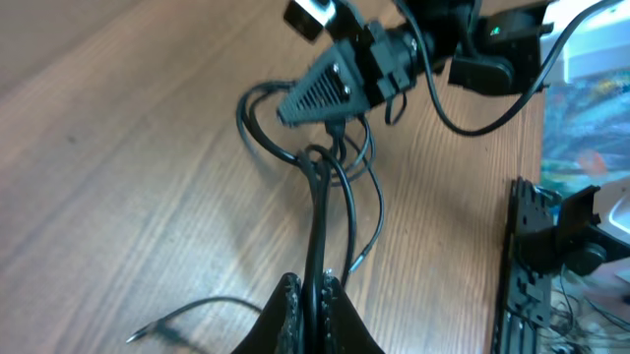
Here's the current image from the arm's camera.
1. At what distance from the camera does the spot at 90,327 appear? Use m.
0.336 m
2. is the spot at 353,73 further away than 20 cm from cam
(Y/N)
Y
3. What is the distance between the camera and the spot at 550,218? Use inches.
21.4 in
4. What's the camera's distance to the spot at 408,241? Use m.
0.482 m
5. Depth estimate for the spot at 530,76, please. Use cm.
27.5 cm
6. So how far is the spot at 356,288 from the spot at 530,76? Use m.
0.313 m
